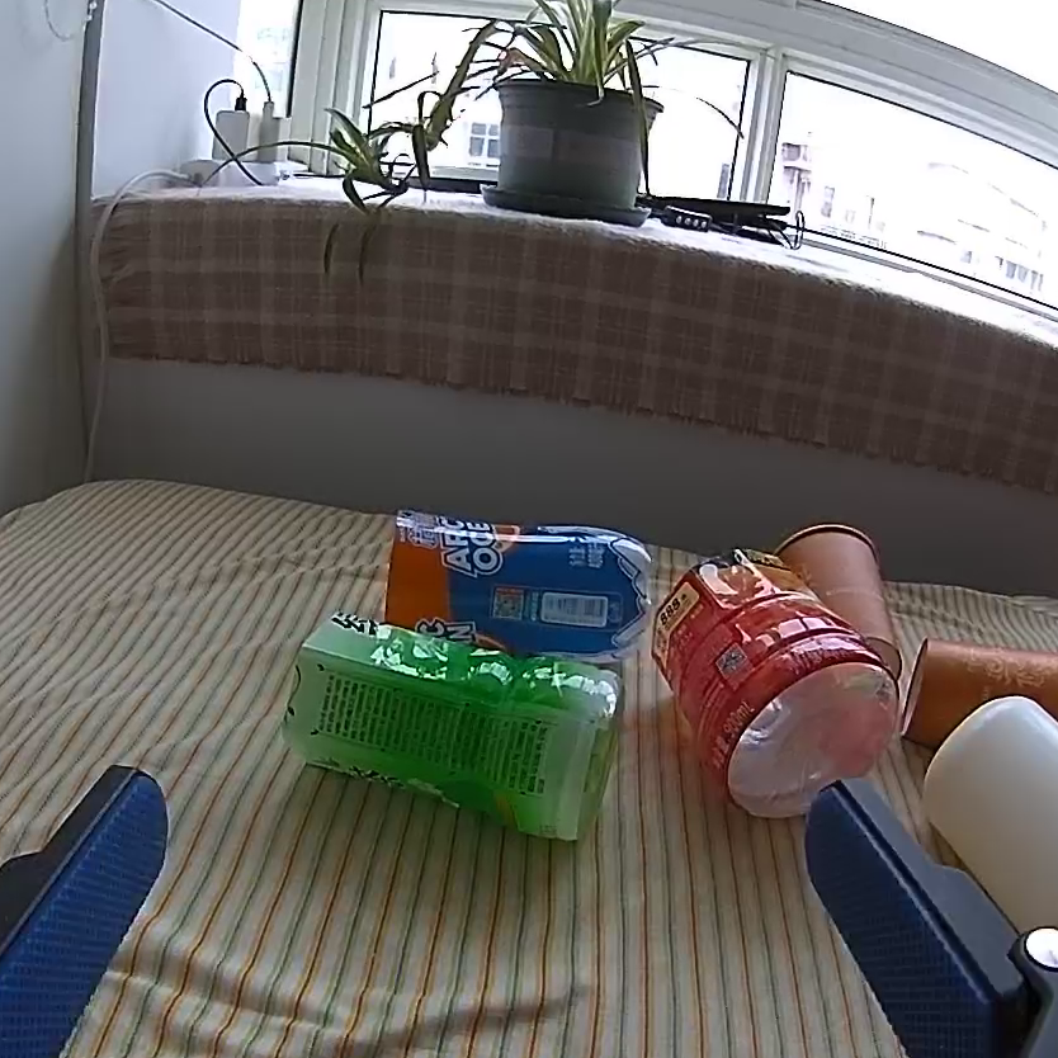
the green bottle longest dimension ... 11.6 cm
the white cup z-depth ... 23.1 cm
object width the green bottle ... 5.5 cm
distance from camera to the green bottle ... 25.7 cm
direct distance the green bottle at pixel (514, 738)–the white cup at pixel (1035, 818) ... 20.5 cm
